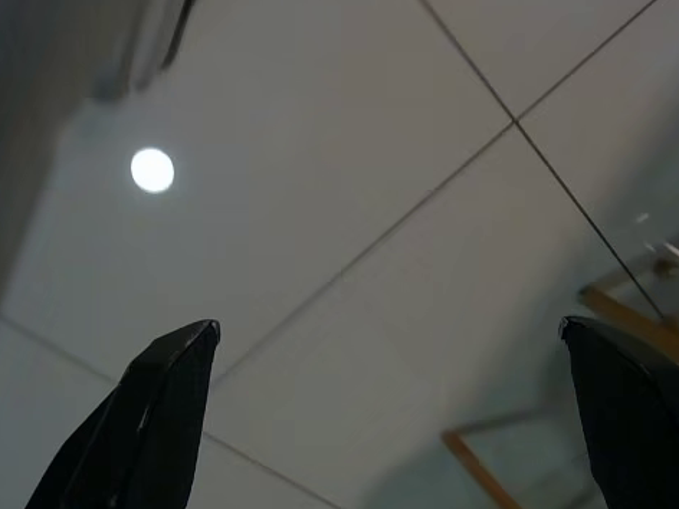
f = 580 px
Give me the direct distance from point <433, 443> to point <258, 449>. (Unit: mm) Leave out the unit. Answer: 313
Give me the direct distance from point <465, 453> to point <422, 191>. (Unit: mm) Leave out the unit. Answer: 514
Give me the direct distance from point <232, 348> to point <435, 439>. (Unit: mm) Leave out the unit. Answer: 418
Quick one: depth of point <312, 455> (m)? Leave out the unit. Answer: 0.965
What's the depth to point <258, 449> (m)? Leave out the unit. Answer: 0.929
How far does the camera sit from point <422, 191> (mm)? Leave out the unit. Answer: 796
